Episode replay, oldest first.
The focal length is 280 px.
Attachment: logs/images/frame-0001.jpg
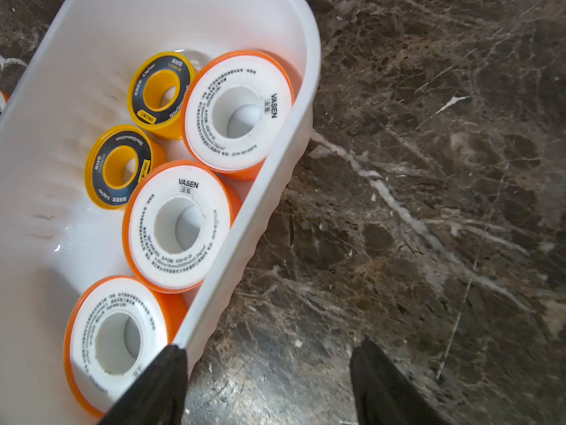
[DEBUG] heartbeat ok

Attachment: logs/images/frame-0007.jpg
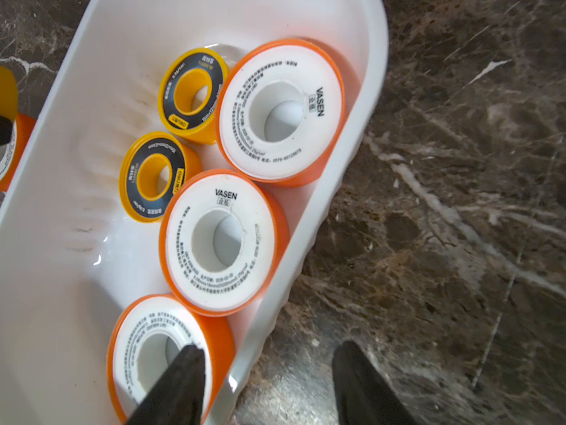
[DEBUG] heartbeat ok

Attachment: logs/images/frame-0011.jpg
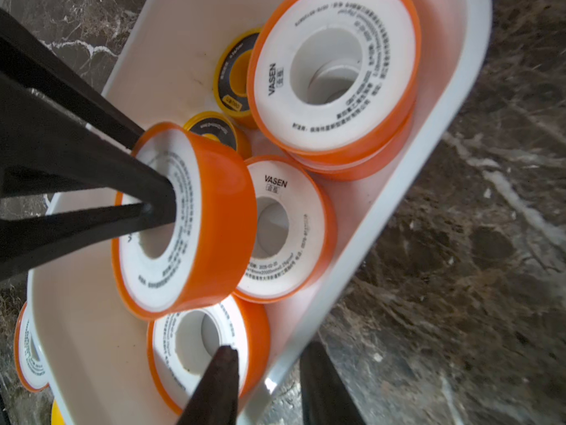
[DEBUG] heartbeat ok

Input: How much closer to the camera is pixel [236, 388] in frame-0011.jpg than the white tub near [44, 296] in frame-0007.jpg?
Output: 10.7 centimeters
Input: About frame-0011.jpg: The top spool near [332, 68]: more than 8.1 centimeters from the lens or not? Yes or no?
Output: yes
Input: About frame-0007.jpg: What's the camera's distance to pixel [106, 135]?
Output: 17.9 centimeters
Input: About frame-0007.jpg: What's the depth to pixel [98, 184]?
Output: 18.9 centimeters
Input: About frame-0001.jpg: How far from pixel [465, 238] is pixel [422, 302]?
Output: 3.9 centimeters
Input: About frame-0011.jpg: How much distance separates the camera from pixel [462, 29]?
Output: 8.5 centimeters
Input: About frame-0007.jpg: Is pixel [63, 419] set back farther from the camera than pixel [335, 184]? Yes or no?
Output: yes
